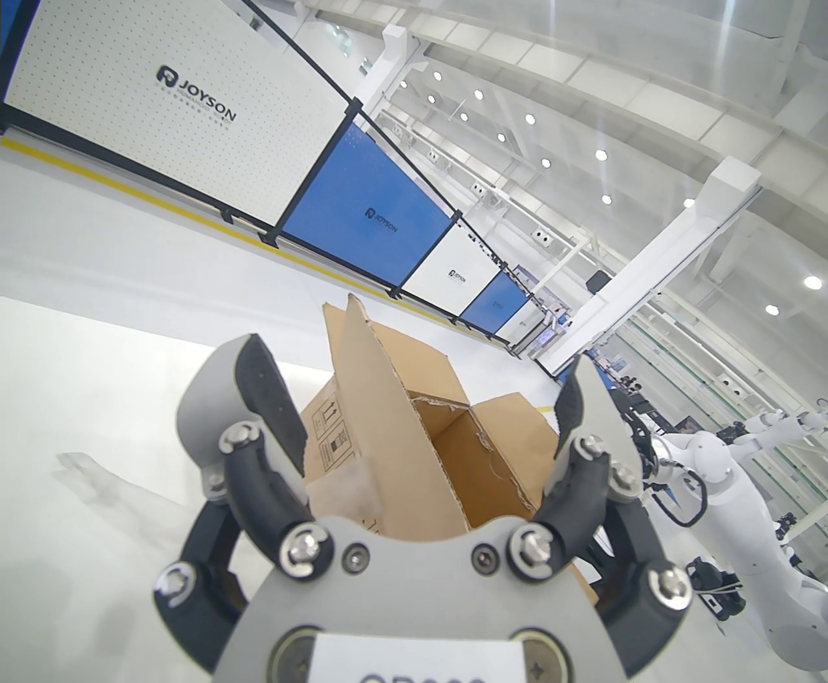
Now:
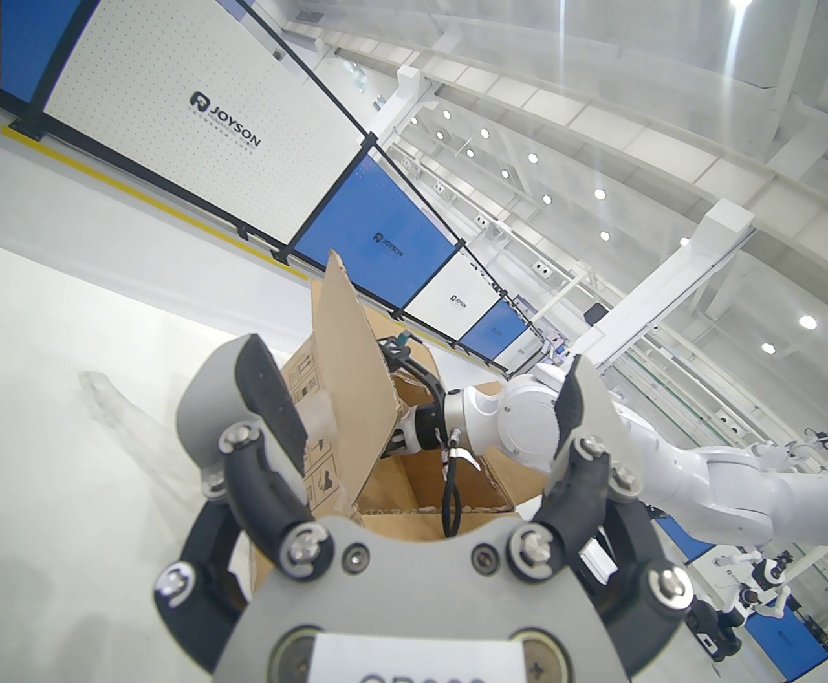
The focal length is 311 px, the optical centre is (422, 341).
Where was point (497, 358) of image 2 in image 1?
[498, 332]
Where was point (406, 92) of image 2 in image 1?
[393, 54]
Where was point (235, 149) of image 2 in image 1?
[210, 125]
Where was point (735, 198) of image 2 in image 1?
[741, 156]
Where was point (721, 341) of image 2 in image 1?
[725, 304]
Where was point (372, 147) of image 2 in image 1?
[358, 115]
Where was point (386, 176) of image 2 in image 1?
[376, 147]
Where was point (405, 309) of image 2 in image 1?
[402, 287]
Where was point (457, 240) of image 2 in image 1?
[453, 212]
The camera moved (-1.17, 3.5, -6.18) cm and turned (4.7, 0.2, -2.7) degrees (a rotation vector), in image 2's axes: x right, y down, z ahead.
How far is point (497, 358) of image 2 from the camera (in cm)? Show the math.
Same point in image 1: (498, 332)
Lens distortion: small
Corrected for the turn = (498, 332) rotated by (-4.7, -0.2, 2.7) degrees = (497, 361)
Parallax in y = 361 - 358 = 3 px, too small to triangulate
Estimated depth ≈ 555.0 cm
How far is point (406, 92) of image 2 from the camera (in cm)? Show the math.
Same point in image 1: (393, 54)
Lens distortion: too large to triangulate
Estimated depth ≈ 631.2 cm
